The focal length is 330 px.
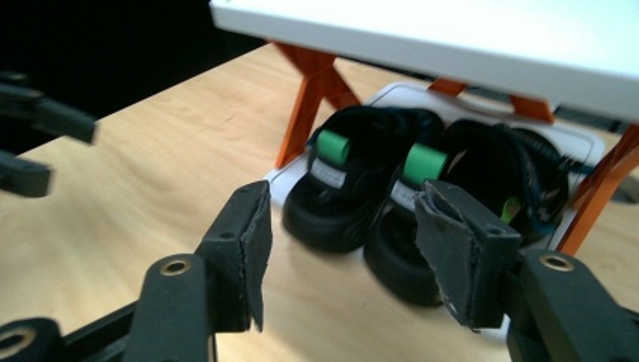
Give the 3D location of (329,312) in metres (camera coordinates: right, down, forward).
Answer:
(0.007, 0.092, 0.227)

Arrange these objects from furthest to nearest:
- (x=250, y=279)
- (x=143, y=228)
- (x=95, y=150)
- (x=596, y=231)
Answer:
1. (x=95, y=150)
2. (x=143, y=228)
3. (x=596, y=231)
4. (x=250, y=279)

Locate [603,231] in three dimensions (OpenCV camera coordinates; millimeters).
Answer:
(224, 40, 256)

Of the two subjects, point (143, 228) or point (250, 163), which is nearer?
point (143, 228)

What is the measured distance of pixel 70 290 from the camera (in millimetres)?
258

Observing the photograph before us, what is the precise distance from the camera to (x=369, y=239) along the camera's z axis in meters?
0.227

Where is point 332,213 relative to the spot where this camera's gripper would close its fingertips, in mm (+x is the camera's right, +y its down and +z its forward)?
(1, 17, 125)

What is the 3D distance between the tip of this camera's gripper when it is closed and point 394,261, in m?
0.110

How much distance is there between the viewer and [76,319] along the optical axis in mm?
239

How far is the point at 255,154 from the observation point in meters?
0.369

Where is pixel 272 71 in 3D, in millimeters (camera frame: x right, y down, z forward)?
(-76, -176, 528)

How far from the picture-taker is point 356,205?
0.788ft

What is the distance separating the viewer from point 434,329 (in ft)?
0.698

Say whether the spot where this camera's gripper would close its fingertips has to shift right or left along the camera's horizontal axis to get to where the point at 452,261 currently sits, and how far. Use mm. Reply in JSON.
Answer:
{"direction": "right", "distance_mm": 24}

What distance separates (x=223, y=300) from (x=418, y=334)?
0.584 feet

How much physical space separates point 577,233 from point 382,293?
0.413 ft

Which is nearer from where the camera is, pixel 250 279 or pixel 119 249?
pixel 250 279

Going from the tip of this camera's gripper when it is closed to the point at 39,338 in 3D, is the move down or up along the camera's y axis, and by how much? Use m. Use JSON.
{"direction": "down", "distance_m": 0.019}

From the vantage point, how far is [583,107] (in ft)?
0.371

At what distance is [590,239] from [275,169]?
272mm

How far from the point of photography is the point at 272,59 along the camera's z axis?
56.1 centimetres

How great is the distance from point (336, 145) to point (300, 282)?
10.6 cm

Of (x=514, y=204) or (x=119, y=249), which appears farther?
(x=119, y=249)

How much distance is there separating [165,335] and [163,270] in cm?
1.7

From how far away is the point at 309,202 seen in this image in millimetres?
247

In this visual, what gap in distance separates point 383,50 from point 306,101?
0.170 meters

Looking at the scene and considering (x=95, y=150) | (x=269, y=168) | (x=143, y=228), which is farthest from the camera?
(x=95, y=150)
